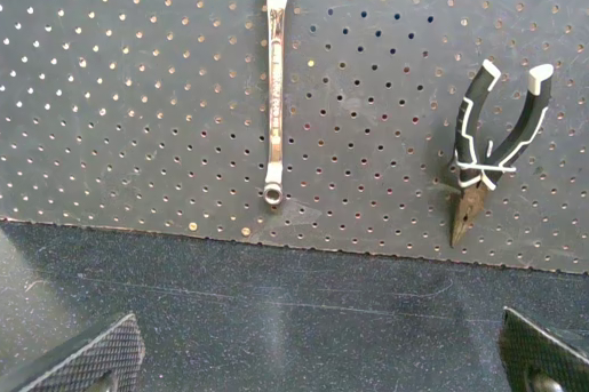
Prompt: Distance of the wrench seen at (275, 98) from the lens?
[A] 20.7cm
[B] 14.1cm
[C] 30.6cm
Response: [C] 30.6cm

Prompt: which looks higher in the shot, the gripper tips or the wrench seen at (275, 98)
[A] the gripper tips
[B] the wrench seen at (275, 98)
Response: [B] the wrench seen at (275, 98)

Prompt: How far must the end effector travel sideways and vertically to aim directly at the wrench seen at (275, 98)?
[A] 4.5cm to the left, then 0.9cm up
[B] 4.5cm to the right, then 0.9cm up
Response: [A] 4.5cm to the left, then 0.9cm up

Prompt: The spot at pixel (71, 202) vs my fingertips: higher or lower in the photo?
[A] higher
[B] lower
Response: [A] higher

